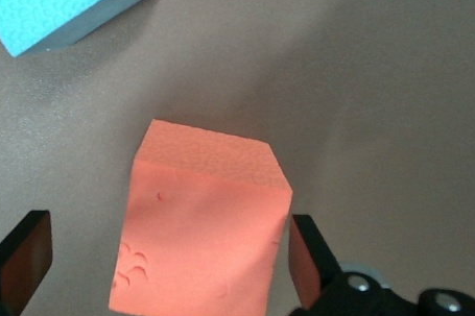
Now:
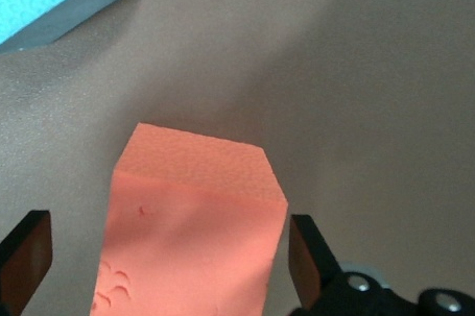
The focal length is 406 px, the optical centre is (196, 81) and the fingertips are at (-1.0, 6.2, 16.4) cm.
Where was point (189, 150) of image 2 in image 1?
[201, 144]
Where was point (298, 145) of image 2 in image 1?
[301, 141]
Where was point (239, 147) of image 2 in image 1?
[247, 142]
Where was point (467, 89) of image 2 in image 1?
[461, 89]
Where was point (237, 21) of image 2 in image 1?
[245, 25]
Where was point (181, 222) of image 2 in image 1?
[194, 207]
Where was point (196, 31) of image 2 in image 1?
[207, 34]
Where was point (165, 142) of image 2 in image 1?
[178, 136]
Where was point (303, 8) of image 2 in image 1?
[307, 13]
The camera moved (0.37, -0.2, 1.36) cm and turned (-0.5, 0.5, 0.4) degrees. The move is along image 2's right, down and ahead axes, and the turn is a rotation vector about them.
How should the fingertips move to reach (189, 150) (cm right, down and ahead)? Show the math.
In image 1: (201, 144)
Lens distortion: small
Without the rotation = (201, 144) rotated by (0.5, -0.5, -0.4) degrees = (198, 140)
Shift in y = 140 - 150 = -10 px
Pixels from centre = 140 - 81 = 59 px
Depth = (focal length * move down - pixels from centre * move ahead) / shift = (406 * (-0.2) - 59 * 1.36) / (-10) = (-81.2 - 80.24) / (-10) = -161.44 / (-10) = 16.1 cm
Right of the camera = (x - centre x) * depth / focal length = (189 - 196) * 16.1 / 406 = -0.3 cm
Down from the camera = (y - centre y) * depth / focal length = (150 - 81) * 16.1 / 406 = 2.7 cm
From the fingertips = (right, down, depth) - fingertips = (-0.3, 2.7, 16.1) - (-1.0, 6.2, 16.4) = (0.7, -3.5, -0.3) cm
Between the fingers? no
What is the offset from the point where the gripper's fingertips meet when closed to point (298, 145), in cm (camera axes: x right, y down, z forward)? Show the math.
In image 1: (301, 141)
Lens distortion: small
Without the rotation = (301, 141) rotated by (0.5, -0.5, -0.4) degrees = (298, 137)
Shift in y = 137 - 145 = -8 px, too small to triangulate
Depth by eye ~ 19.1 cm
Right of the camera = (x - centre x) * depth / focal length = (298 - 196) * 19.1 / 406 = 4.8 cm
Down from the camera = (y - centre y) * depth / focal length = (145 - 81) * 19.1 / 406 = 3.0 cm
From the fingertips = (right, down, depth) - fingertips = (4.8, 3.0, 19.1) - (-1.0, 6.2, 16.4) = (5.8, -3.2, 2.7) cm
Between the fingers? no
